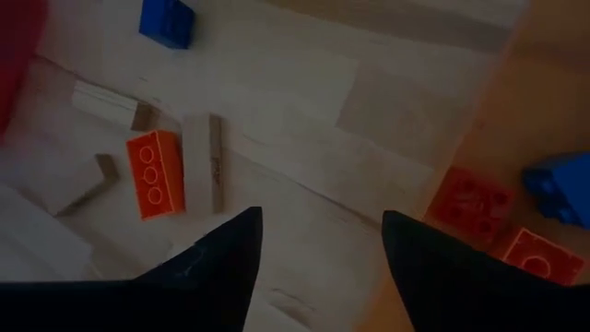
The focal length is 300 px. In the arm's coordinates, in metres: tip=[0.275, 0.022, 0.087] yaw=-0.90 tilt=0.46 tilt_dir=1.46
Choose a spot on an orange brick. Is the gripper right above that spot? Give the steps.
Orange brick: at (152, 148)
Where the gripper would land: (361, 188)
Error right in the picture ≈ -0.154 m
Error up in the picture ≈ 0.026 m
Picture right, in the arm's axes = (cos(yaw), sin(yaw)) = (cos(-0.90), sin(-0.90)) = (0.622, -0.783)
Picture up, in the arm's axes = (-sin(yaw), cos(yaw)) = (0.783, 0.622)
Move = error right × picture right + error up × picture up = -0.154 × (0.622, -0.783) + 0.026 × (0.783, 0.622) = (-0.075, 0.137) m
New position = tip + move = (0.275, 0.022) + (-0.075, 0.137) = (0.200, 0.159) m
Length of the move = √((-0.075)² + 0.137²) = 0.156 m
Lined up (within 0.02 m)? 0.156 ≥ 0.02, so no
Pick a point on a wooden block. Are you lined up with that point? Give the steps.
Wooden block: at (112, 106)
Where the gripper would land: (361, 188)
Error right in the picture ≈ -0.203 m
Error up in the picture ≈ 0.063 m
Picture right, in the arm's axes = (cos(yaw), sin(yaw)) = (cos(-0.90), sin(-0.90)) = (0.622, -0.783)
Picture up, in the arm's axes = (-sin(yaw), cos(yaw)) = (0.783, 0.622)
Move = error right × picture right + error up × picture up = -0.203 × (0.622, -0.783) + 0.063 × (0.783, 0.622) = (-0.077, 0.198) m
New position = tip + move = (0.275, 0.022) + (-0.077, 0.198) = (0.198, 0.220) m
Length of the move = √((-0.077)² + 0.198²) = 0.212 m
Lined up (within 0.02 m)? 0.212 ≥ 0.02, so no
